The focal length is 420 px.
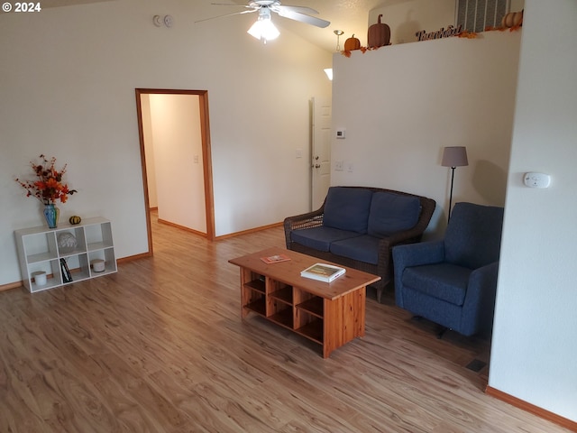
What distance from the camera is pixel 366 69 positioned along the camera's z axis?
4730 millimetres

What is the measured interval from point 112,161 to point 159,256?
4.31 feet

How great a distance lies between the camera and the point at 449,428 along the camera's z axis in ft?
7.54

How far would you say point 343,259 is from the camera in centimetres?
412

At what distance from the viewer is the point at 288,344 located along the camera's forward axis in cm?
320

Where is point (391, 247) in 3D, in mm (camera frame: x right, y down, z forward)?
(919, 277, 3744)

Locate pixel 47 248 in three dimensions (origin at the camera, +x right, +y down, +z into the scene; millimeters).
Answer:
(-2599, 345, 4531)

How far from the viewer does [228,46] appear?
575cm

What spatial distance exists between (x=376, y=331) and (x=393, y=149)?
2124 millimetres

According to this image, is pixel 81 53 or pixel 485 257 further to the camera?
pixel 81 53

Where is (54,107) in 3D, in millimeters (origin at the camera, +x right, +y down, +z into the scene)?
(-2469, -1146, 4438)

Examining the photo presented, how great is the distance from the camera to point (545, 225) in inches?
86.4

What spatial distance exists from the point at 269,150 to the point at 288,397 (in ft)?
14.6

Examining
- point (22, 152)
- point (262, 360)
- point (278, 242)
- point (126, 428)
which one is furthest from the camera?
point (278, 242)

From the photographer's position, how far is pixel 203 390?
8.71 feet

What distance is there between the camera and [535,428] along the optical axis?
2277 mm

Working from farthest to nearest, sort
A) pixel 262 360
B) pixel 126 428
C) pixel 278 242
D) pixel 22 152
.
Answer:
1. pixel 278 242
2. pixel 22 152
3. pixel 262 360
4. pixel 126 428

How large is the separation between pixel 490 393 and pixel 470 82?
2757mm

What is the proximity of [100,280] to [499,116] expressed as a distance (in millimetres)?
4344

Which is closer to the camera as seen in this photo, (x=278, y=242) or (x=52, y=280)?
(x=52, y=280)

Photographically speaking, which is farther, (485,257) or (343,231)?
(343,231)

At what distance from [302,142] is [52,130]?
12.1ft

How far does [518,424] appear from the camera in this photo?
231 centimetres
